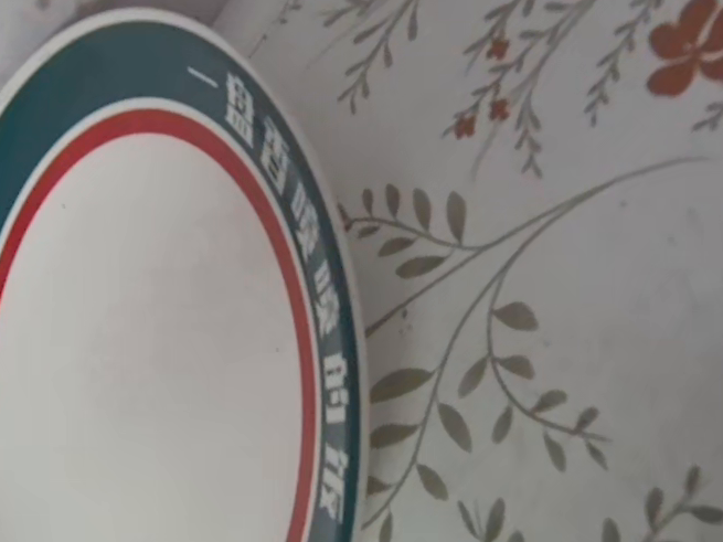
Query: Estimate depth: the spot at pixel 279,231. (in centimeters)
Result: 15.3
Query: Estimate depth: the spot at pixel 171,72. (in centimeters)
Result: 17.0
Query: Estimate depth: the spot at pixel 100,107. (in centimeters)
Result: 19.0
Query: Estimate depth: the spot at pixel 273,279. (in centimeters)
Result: 16.4
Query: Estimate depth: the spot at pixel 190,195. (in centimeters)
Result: 17.9
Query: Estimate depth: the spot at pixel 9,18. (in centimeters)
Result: 19.9
